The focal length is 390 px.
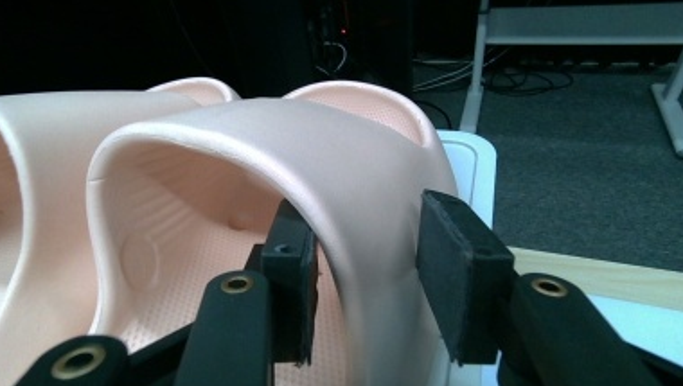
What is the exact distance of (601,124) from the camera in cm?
157.1

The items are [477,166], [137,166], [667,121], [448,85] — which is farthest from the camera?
[448,85]

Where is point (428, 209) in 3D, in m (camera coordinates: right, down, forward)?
(0.021, 0.004, 0.095)

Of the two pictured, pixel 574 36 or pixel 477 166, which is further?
pixel 574 36

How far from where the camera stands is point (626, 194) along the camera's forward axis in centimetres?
129.1

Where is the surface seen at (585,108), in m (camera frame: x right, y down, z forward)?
(1.026, -0.357, 1.665)

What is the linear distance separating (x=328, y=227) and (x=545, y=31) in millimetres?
1872

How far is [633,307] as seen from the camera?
1.021ft

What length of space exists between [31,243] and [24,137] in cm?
3.3

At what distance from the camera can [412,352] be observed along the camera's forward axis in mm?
102

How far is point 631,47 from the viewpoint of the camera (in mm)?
1790

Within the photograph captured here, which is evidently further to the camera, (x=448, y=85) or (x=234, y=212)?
(x=448, y=85)

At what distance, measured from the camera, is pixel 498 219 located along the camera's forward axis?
1.28m

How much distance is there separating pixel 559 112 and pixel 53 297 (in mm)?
1886

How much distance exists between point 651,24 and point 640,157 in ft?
1.72

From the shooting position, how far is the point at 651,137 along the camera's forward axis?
1.48 metres

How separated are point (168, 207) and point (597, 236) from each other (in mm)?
1363

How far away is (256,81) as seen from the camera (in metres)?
1.52

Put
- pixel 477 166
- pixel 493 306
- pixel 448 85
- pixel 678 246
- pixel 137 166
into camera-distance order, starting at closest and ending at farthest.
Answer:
pixel 493 306
pixel 137 166
pixel 477 166
pixel 678 246
pixel 448 85

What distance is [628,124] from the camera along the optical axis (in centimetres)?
154.8

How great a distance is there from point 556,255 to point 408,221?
0.33 metres

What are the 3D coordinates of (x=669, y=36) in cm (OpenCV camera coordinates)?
(123.7, -59.1, 150.0)

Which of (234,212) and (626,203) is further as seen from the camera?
(626,203)
